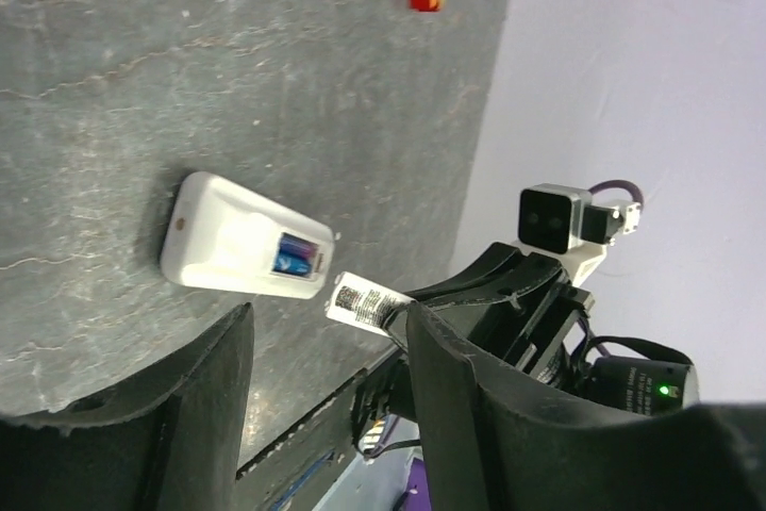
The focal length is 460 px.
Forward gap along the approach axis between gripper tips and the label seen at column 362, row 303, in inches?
about 1.9 in
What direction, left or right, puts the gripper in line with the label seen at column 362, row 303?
right
